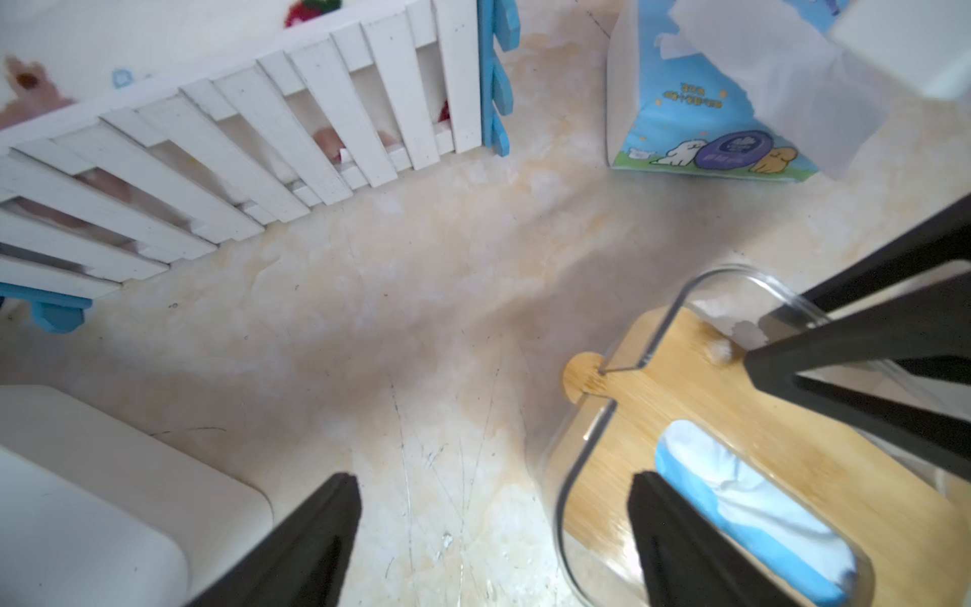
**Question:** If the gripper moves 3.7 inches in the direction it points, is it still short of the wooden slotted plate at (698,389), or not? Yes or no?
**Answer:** No

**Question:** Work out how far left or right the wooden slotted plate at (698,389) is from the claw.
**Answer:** Right: 8.8 centimeters

